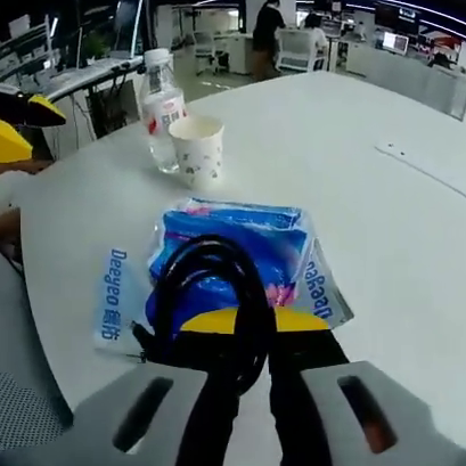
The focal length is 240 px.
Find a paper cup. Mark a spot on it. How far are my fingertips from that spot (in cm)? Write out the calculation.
Where the fingertips would meet: at (267, 297), depth ≈ 12.8 cm
Paper cup: at (189, 148), depth ≈ 25.7 cm
Ahead = object depth - fingertip depth = 25.7 - 12.8 = 12.9 cm
Right of the fingertips ≈ -7.5 cm
Down from the fingertips ≈ -11.2 cm
Straight-line distance = √(ahead² + right² + down²) = √(12.9² + (-7.5)² + (-11.2)²) = 18.7 cm
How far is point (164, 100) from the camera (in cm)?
26.6
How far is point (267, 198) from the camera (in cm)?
29.5
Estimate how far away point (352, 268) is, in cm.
21.5
